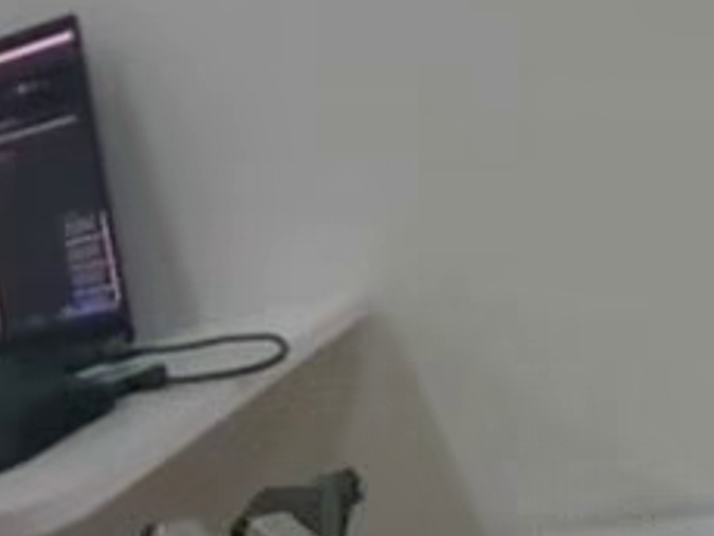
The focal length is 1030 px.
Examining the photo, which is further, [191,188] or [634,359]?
[191,188]

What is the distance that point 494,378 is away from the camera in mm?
755

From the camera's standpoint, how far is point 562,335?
725mm

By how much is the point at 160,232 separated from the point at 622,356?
14.99 inches

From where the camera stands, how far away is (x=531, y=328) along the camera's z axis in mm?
735

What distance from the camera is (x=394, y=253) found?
77.0 cm

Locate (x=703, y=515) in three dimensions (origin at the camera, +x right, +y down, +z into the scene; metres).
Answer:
(0.245, 0.175, 0.700)

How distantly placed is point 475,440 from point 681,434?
156 millimetres

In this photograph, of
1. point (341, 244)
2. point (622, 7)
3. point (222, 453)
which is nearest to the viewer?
point (622, 7)

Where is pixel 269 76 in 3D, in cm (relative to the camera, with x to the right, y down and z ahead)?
(-6.2, -14.4, 78.6)

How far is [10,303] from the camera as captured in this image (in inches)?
34.55

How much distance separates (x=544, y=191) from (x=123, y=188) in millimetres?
348

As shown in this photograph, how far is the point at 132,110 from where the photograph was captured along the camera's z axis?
0.842m

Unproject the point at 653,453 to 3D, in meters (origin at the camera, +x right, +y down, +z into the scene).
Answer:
(0.212, 0.133, 0.713)

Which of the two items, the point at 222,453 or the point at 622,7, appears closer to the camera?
the point at 622,7

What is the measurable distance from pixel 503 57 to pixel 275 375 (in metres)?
0.267

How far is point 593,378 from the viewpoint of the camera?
72.2cm

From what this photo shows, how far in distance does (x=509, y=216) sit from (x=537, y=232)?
0.92 inches

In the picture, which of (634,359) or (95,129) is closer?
(634,359)

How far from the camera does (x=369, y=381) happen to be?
80.1cm

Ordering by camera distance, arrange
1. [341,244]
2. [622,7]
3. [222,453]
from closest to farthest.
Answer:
[622,7] → [341,244] → [222,453]

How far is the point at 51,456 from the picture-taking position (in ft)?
1.889

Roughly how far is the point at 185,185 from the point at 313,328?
7.34 inches
